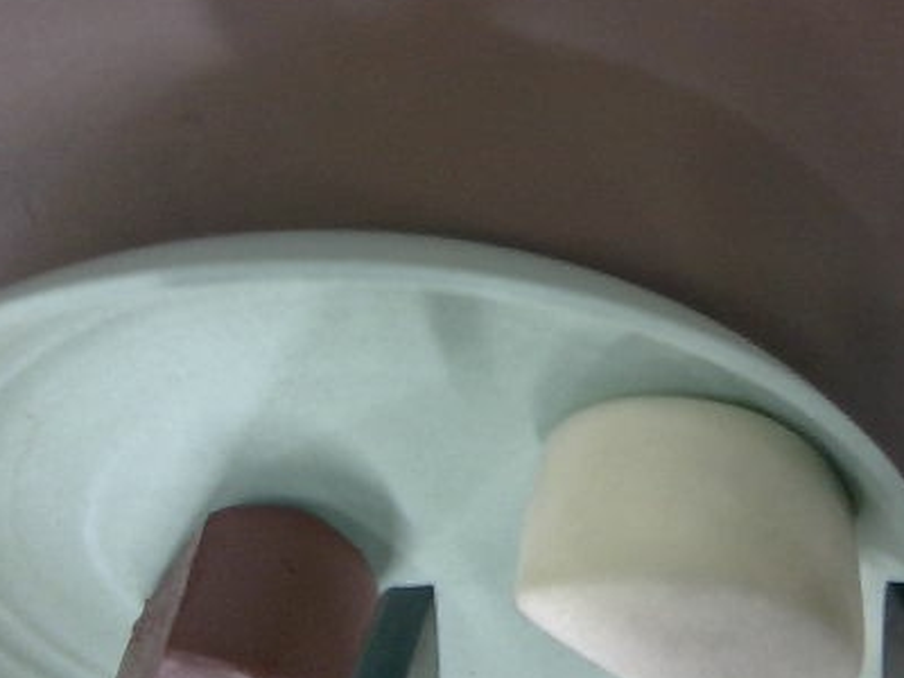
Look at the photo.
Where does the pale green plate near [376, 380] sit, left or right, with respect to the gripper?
left

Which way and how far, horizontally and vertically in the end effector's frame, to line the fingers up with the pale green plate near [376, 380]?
left: 45 mm / up: 37 mm

